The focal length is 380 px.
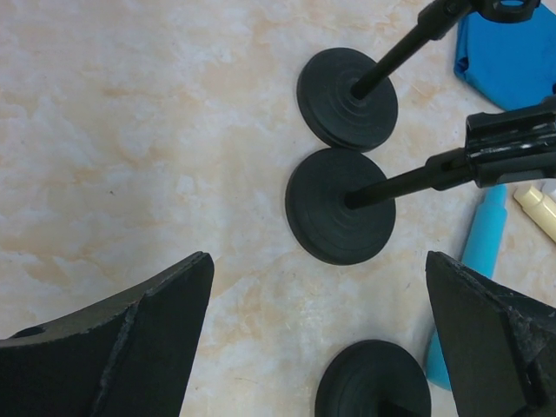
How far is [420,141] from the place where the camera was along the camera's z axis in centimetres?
40.9

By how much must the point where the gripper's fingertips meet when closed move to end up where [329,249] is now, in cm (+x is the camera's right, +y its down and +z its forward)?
(3.0, 1.7, 18.3)

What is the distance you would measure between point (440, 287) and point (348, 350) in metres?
0.220

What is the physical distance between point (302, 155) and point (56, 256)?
0.698 feet

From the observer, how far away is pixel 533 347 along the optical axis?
71mm

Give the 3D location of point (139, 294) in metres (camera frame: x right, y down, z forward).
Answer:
(-0.035, 0.022, 0.100)

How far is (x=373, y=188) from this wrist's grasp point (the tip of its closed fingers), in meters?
0.165

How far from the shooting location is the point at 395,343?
34.7cm

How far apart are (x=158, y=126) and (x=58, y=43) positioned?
0.312 ft

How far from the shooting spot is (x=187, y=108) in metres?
0.331

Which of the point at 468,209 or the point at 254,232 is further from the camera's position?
the point at 468,209

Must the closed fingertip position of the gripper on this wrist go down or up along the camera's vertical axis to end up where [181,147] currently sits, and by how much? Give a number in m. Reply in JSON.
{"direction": "up", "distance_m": 0.070}

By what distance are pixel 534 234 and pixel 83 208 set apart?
489 millimetres

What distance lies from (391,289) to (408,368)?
0.073 meters

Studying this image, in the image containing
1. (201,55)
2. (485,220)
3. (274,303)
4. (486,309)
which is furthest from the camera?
(485,220)

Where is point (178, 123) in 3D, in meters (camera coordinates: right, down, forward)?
(-0.083, -0.071, 0.326)

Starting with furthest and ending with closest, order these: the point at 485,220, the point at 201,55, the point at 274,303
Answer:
the point at 485,220
the point at 201,55
the point at 274,303

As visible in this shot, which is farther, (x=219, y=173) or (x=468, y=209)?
(x=468, y=209)

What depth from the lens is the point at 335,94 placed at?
1.191 feet

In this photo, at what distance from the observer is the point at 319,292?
334mm

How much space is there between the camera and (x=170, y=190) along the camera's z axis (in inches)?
12.31

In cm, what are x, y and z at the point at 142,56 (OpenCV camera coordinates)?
(-11.3, -12.8, 32.9)

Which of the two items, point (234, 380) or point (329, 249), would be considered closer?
point (234, 380)

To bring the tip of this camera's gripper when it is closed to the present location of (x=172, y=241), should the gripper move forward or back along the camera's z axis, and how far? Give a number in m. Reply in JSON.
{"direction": "forward", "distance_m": 0.157}

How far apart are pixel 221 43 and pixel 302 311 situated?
0.256 m

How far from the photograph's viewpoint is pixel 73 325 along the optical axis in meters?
0.079

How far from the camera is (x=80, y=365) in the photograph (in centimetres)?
7.0
